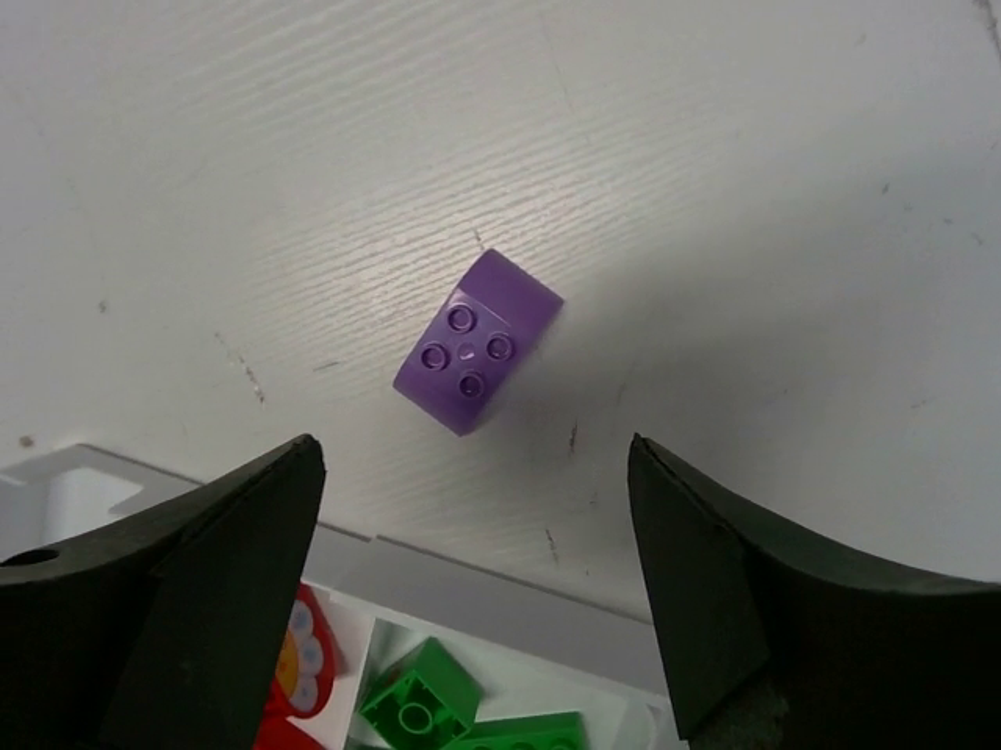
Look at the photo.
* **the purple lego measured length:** 6.0 cm.
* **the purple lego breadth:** 3.1 cm.
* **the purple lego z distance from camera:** 20.4 cm.
